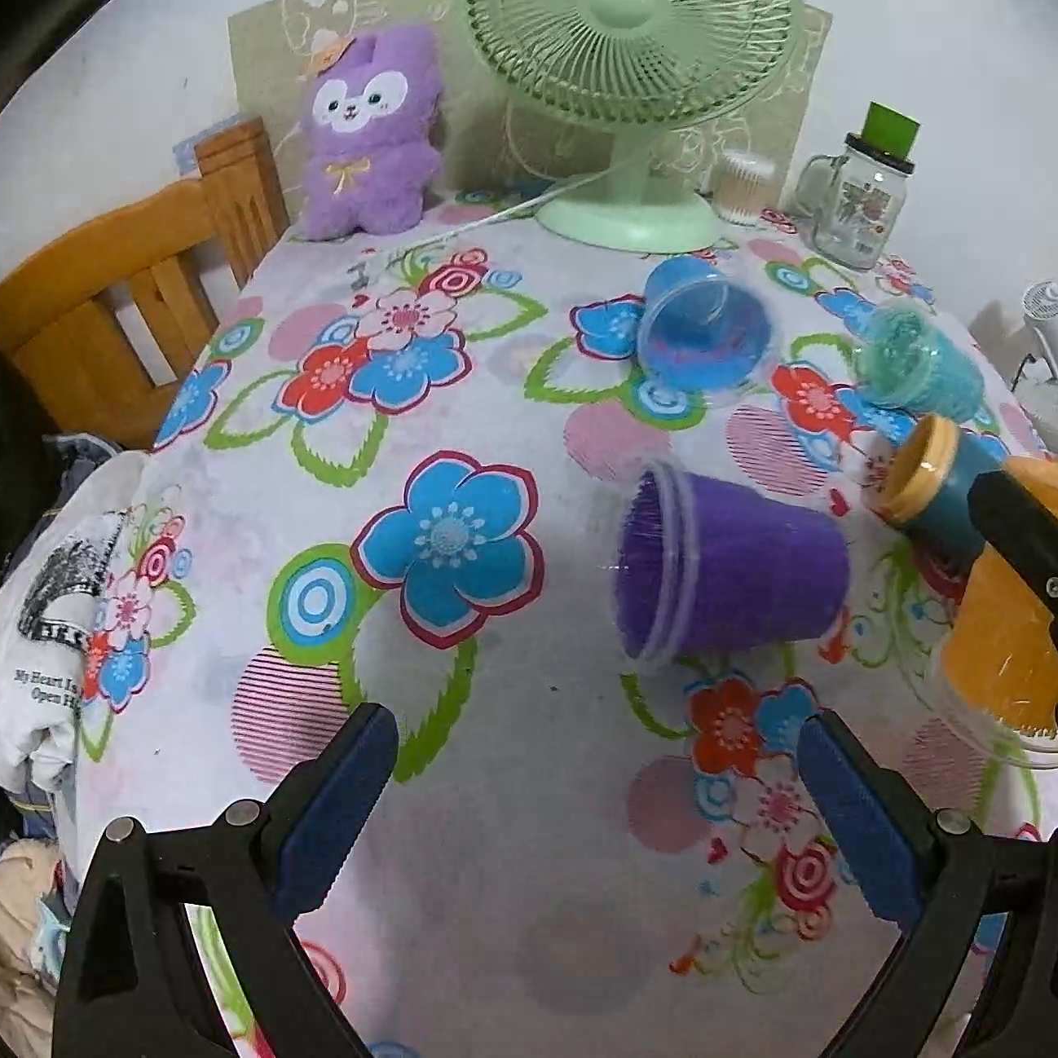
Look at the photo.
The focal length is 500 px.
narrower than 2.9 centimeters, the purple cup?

no

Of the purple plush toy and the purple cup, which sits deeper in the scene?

the purple plush toy

